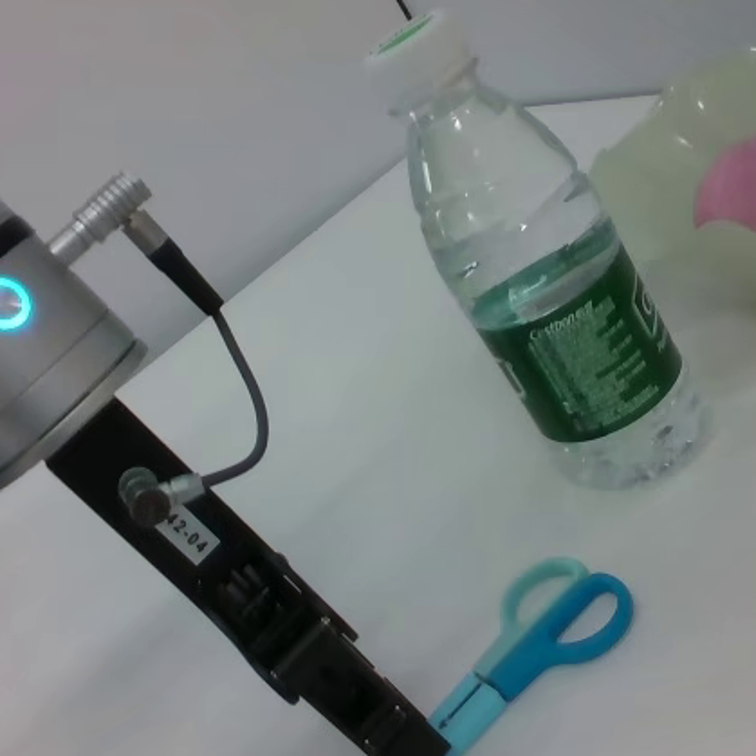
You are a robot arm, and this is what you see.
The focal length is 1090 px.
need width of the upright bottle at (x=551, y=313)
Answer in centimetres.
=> 5.9cm
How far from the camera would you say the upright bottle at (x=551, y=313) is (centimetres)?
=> 36.5cm
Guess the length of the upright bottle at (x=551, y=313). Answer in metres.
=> 0.181m
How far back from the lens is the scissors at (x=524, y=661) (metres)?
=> 0.355m
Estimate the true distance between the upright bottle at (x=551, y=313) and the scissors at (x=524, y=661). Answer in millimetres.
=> 115mm
